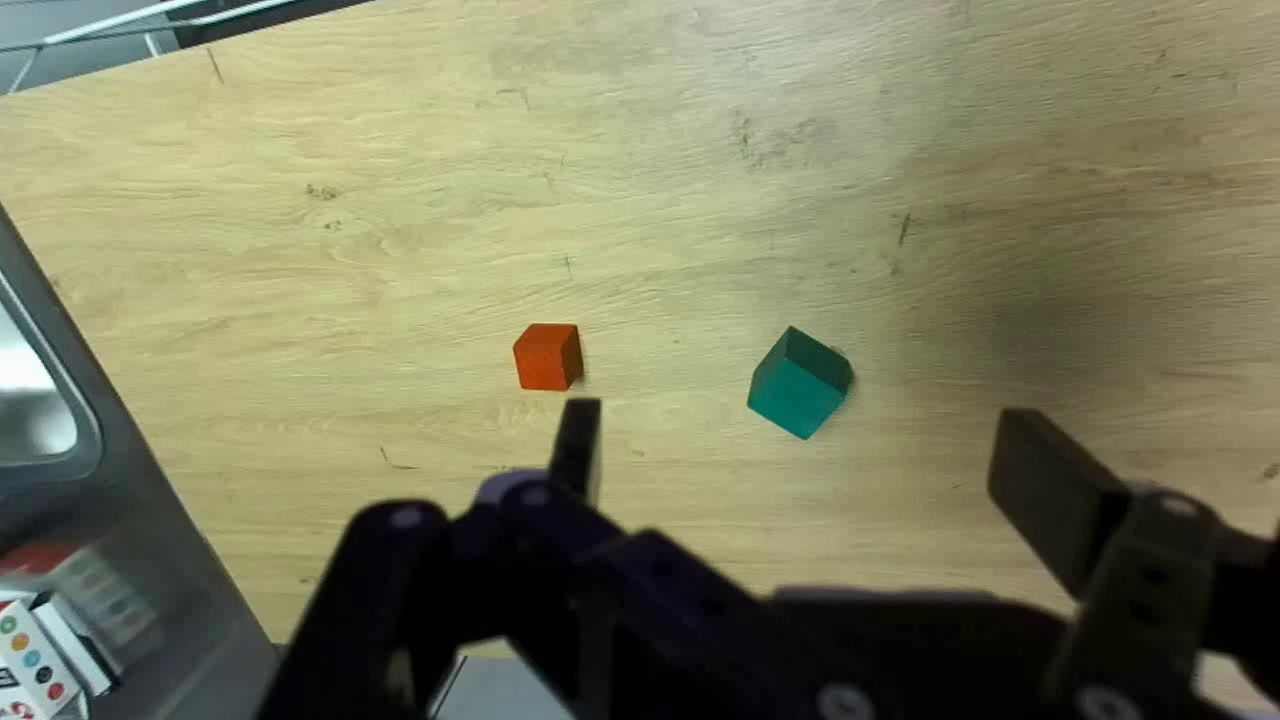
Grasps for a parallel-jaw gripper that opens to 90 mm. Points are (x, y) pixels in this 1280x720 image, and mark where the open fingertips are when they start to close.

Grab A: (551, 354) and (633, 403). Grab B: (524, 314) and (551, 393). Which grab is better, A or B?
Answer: B

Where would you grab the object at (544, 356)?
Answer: [[507, 331], [590, 381]]

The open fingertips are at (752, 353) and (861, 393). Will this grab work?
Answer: Yes

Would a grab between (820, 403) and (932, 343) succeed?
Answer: No

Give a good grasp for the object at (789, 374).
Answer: [[751, 339], [848, 411]]

